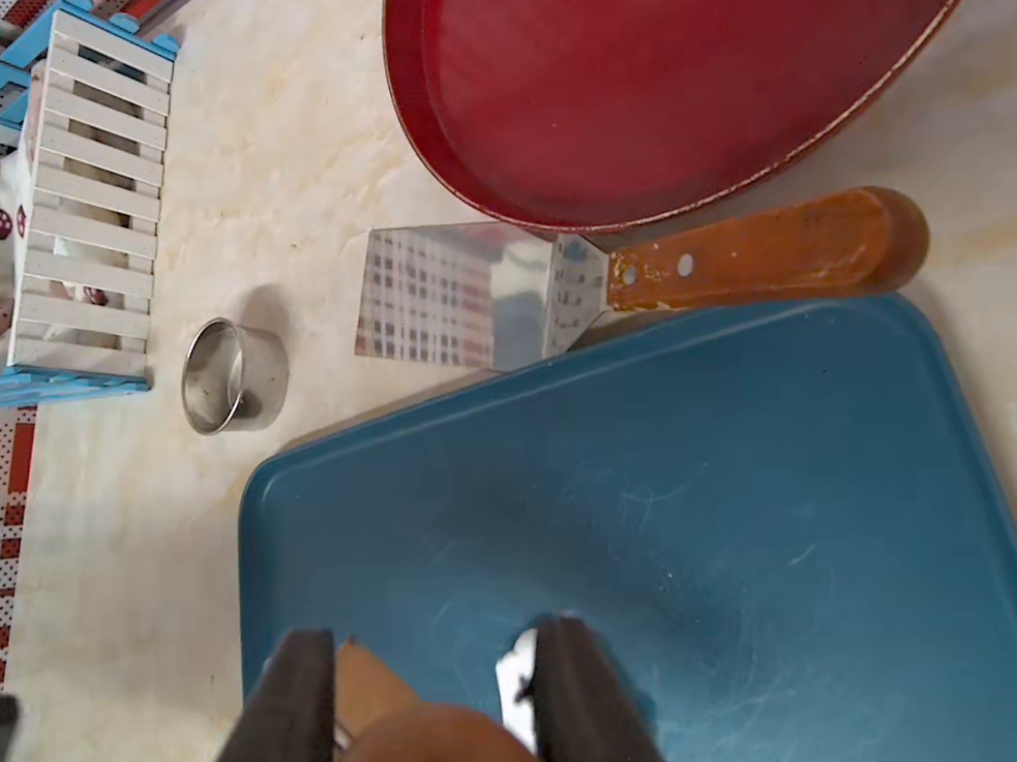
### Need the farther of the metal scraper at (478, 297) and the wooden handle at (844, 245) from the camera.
The metal scraper.

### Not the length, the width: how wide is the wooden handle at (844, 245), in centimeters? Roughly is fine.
2 cm wide.

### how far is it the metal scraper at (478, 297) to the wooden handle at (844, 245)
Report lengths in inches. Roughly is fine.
About 8 in apart.

